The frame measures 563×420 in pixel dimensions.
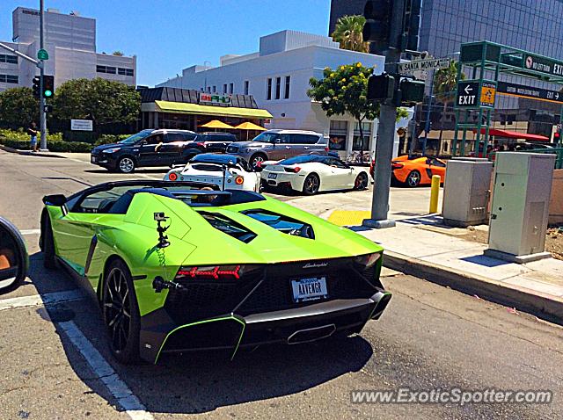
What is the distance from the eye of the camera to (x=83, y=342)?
440cm

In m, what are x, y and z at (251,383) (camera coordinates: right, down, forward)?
(-0.22, 1.24, 3.81)

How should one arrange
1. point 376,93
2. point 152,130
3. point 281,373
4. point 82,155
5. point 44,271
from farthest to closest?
point 82,155, point 152,130, point 376,93, point 44,271, point 281,373

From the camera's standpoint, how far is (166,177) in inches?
552

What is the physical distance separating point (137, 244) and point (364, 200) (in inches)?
469

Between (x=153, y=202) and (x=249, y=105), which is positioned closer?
(x=153, y=202)

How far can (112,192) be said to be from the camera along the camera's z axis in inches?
252

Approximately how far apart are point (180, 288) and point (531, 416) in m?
2.54

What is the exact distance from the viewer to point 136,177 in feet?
66.7

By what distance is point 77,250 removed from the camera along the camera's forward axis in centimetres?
527

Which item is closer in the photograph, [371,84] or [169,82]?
[371,84]

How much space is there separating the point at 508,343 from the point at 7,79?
3123 inches

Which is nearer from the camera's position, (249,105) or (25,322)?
(25,322)

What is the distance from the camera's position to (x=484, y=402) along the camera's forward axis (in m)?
3.77

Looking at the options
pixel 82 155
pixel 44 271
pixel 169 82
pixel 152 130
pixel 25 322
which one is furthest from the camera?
pixel 169 82

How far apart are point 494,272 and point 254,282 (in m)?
4.66

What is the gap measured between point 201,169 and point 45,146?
21.7 metres

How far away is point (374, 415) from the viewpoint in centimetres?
351

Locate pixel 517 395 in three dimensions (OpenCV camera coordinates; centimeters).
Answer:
(174, 137, 392)

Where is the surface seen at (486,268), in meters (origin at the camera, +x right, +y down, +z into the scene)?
(2.86, 0.81, 7.40)

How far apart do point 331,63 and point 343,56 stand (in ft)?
4.38

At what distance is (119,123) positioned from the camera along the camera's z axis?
41.4 m

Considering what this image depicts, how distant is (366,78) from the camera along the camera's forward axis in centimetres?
3366
